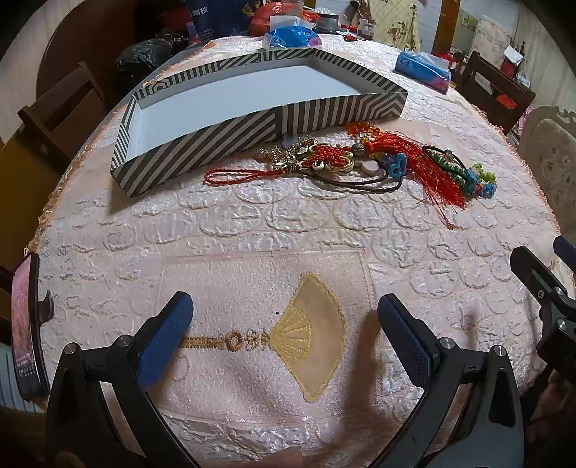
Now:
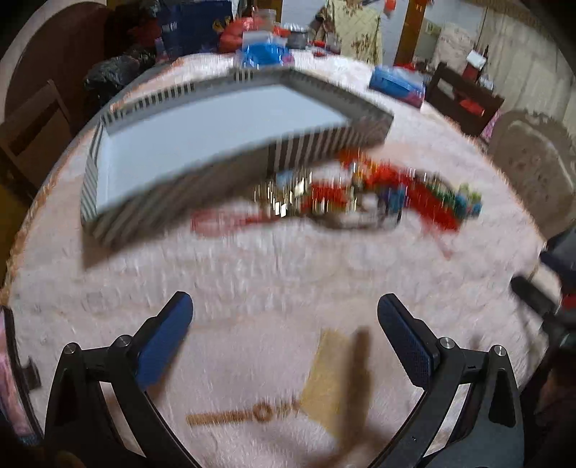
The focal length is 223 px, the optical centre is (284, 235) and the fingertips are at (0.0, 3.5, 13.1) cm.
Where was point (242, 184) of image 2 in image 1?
[253, 144]
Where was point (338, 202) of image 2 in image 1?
[336, 161]
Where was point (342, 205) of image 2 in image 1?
[340, 164]
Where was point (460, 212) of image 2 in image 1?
[468, 189]
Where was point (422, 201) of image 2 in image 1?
[426, 173]
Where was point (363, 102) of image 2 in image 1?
[380, 78]
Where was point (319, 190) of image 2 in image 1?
[320, 150]
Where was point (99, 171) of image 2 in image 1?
[130, 137]
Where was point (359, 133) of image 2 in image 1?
[369, 105]
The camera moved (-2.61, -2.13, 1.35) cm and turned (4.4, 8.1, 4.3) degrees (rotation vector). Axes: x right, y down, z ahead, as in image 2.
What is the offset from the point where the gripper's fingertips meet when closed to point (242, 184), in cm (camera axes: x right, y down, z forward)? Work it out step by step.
In image 1: (253, 144)
Lens distortion: small
With the camera's turn undone = (253, 144) rotated by (-4.4, -8.1, -4.3) degrees = (215, 165)
Parallax in x = 215 − 242 = -27 px
Pixels from centre = 215 − 284 = -69 px
Depth = (focal length × move right − pixels from centre × move ahead) ÷ parallax = (223 × (-2.61) − (-69) × 1.35) ÷ (-27) = (-582.03 − (-93.15)) ÷ (-27) = -488.88 ÷ (-27) = 18.1 cm
Right of the camera ≈ -3.6 cm
Down from the camera ≈ -4.4 cm
Offset = (right, down, depth) − fingertips = (-3.6, -4.4, 18.1) − (0.0, 3.5, 13.1) = (-3.6, -7.9, 5.0) cm
Between the fingers? no
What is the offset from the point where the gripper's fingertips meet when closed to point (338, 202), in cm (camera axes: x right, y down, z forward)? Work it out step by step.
In image 1: (336, 161)
Lens distortion: small
With the camera's turn undone = (336, 161) rotated by (-4.4, -8.1, -4.3) degrees = (298, 179)
Parallax in x = 298 − 338 = -40 px
Pixels from centre = 298 − 284 = 14 px
Depth = (focal length × move right − pixels from centre × move ahead) ÷ parallax = (223 × (-2.61) − 14 × 1.35) ÷ (-40) = (-582.03 − 18.9) ÷ (-40) = -600.93 ÷ (-40) = 15.0 cm
Right of the camera = (x − centre x) × depth ÷ focal length = (338 − 284) × 15.0 ÷ 223 = 3.6 cm
Down from the camera = (y − centre y) × depth ÷ focal length = (202 − 235) × 15.0 ÷ 223 = -2.2 cm
Offset = (right, down, depth) − fingertips = (3.6, -2.2, 15.0) − (0.0, 3.5, 13.1) = (3.6, -5.7, 1.9) cm
Between the fingers? no
